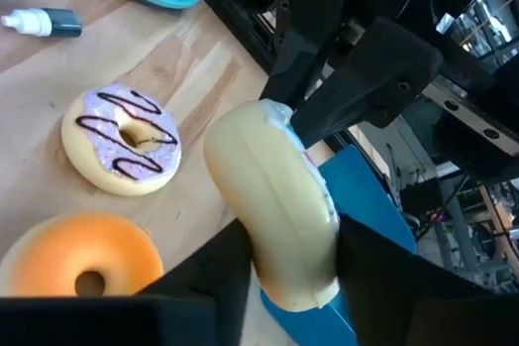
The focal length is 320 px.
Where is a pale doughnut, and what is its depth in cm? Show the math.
Location: (263, 172)
Edges: (235, 108), (325, 303)
Apparent span = √((325 − 235)² + (303 − 108)²) = 215 px
True span ≈ 6.7 cm
Depth = focal length × true span ÷ apparent span = 320 × 6.7 ÷ 215 = 10.0 cm
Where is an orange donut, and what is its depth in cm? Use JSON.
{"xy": [81, 243], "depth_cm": 16.7}
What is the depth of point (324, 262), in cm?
9.5
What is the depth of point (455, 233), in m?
3.13
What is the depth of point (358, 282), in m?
0.08
